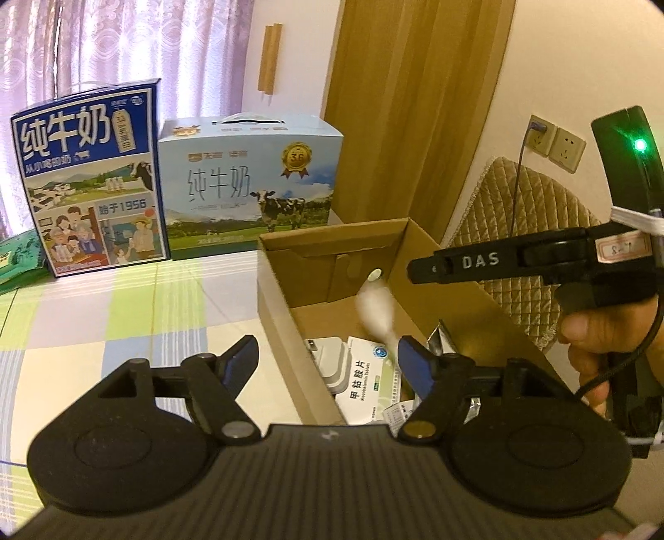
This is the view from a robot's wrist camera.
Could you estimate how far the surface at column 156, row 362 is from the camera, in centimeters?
Somewhere near 32.2 centimeters.
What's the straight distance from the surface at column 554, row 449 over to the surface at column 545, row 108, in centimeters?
84.1 centimeters
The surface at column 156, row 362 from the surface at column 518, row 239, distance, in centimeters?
Looks like 38.2 centimeters.
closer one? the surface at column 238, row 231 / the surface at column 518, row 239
It's the surface at column 518, row 239.
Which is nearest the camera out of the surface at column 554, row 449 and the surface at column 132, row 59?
The nearer one is the surface at column 554, row 449.
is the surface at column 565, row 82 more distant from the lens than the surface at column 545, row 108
no
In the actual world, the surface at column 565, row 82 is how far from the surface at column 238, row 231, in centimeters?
Straight line: 82.0 centimeters.
